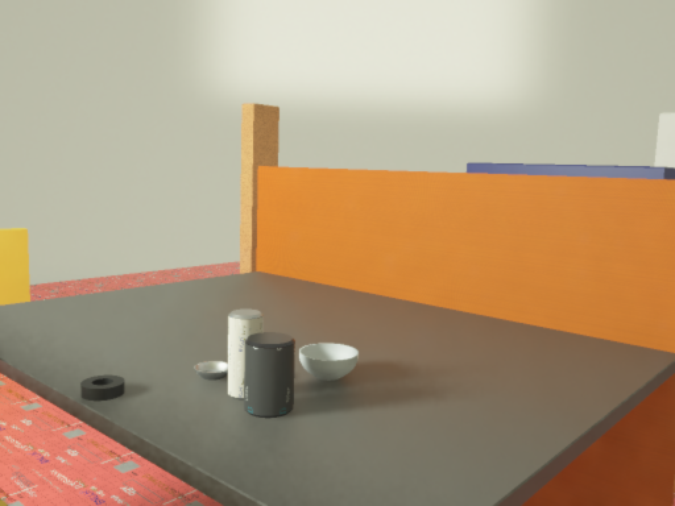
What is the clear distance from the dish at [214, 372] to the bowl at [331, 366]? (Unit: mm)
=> 116 millimetres
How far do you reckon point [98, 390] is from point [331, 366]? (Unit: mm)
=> 364 millimetres
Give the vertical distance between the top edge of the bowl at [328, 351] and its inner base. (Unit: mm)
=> 40 millimetres
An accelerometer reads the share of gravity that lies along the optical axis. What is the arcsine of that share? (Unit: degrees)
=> 8°
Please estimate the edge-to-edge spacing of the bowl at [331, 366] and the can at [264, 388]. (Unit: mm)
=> 90 millimetres
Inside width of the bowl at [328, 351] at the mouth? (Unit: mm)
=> 99 millimetres
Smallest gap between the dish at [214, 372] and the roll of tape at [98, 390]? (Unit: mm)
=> 117 millimetres
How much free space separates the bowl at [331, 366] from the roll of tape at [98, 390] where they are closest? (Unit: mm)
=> 285 millimetres
